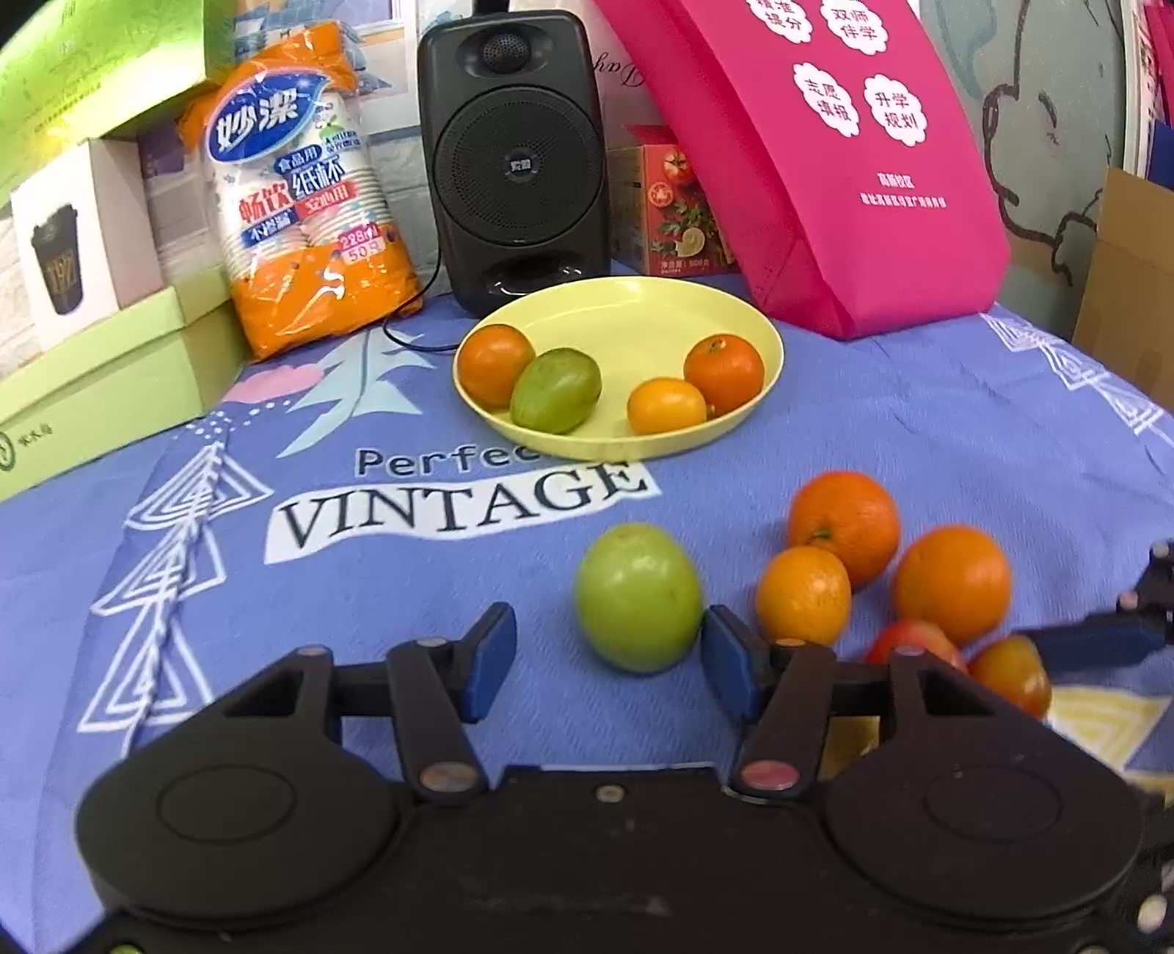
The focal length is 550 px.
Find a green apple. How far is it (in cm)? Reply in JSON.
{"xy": [637, 596], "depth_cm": 13.6}
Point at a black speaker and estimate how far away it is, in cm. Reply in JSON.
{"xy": [514, 155], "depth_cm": 31.9}
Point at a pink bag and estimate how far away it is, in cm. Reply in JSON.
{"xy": [844, 147], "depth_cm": 32.0}
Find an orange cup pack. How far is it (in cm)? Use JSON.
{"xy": [309, 191], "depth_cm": 31.9}
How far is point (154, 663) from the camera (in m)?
0.150
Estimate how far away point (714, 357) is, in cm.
25.0
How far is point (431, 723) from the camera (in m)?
0.070
